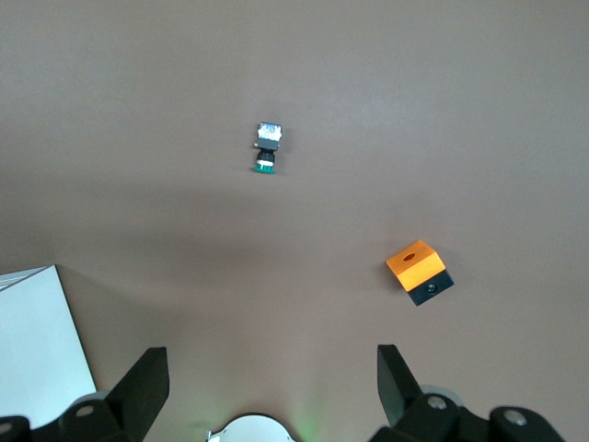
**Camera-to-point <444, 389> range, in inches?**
27.5 in.

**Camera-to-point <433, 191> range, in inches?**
24.0 in.

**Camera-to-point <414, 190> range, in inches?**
24.0 in.

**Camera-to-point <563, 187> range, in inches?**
23.9 in.

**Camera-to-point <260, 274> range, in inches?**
25.3 in.

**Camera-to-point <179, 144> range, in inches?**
23.2 in.

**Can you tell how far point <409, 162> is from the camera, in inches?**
23.5 in.

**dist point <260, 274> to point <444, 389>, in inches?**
16.9 in.

